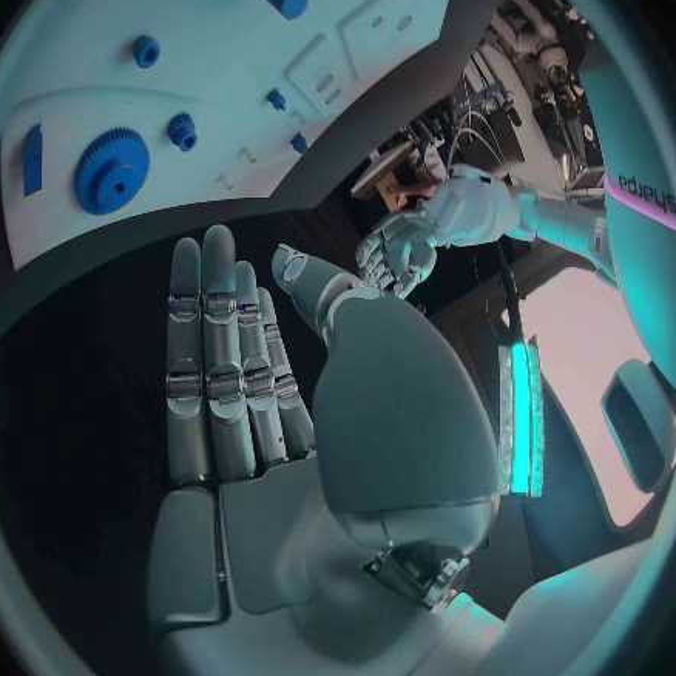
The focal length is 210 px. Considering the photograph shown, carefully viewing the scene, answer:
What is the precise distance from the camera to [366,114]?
13.02 inches

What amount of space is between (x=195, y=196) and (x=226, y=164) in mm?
51

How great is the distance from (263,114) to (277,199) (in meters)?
0.27

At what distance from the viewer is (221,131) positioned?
0.487 ft

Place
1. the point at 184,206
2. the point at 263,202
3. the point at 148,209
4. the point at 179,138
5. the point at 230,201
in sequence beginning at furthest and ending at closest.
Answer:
the point at 263,202, the point at 230,201, the point at 184,206, the point at 148,209, the point at 179,138

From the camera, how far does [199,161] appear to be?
0.519ft

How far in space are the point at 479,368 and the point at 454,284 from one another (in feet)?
4.28

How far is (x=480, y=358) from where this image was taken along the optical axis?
1954mm

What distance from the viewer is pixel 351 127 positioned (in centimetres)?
34.2

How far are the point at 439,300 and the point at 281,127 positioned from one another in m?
3.26

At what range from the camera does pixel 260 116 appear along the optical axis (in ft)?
0.55

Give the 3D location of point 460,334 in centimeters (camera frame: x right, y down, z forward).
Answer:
(156.5, -3.8, 241.6)

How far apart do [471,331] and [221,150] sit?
109.61 inches

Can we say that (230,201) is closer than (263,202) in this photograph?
Yes

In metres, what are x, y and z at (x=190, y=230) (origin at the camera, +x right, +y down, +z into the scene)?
(-0.230, -0.136, 0.261)

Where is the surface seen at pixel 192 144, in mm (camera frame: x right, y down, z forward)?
(-114, -125, 113)

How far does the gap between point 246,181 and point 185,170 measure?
0.404 ft

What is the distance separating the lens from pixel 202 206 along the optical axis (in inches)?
9.45

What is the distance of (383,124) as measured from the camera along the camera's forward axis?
413 millimetres

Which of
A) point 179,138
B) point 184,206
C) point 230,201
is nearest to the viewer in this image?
point 179,138

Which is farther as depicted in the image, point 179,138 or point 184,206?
point 184,206

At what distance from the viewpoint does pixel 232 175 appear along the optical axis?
22.3 centimetres
